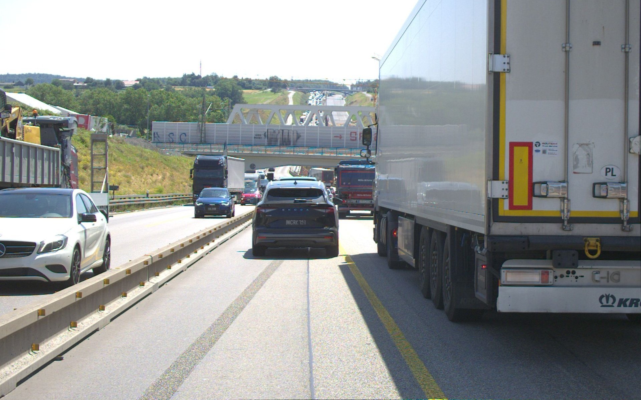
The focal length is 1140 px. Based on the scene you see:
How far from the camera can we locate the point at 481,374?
928cm

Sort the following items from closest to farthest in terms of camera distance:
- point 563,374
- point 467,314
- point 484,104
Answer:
point 563,374 → point 484,104 → point 467,314

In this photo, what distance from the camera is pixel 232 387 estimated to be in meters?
8.51

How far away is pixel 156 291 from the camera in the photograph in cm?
1496

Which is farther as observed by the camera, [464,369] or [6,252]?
[6,252]

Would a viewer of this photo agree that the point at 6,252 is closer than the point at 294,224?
Yes

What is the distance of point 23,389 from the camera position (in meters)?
8.15

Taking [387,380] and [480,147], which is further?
[480,147]

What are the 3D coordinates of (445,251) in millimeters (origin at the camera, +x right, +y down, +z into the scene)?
(1577, 683, 14213)

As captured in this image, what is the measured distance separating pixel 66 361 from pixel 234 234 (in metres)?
20.7

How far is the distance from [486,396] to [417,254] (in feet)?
28.7

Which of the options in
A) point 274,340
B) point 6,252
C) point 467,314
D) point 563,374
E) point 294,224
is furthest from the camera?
point 294,224

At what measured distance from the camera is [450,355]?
1015 cm

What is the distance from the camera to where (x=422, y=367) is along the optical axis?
949cm

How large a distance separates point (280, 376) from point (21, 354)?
1.98 meters

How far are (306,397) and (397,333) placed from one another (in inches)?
138

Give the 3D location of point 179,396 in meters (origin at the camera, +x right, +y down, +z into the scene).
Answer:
(-0.98, 1.42, 8.10)

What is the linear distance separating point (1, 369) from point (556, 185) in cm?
442

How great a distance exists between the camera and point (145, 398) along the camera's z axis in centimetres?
799

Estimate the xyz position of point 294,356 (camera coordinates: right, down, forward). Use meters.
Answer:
(-0.21, 1.41, 10.05)

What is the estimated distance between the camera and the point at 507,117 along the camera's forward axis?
8.91 meters

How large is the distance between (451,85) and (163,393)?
5.84 meters

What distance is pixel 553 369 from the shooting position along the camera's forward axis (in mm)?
9435
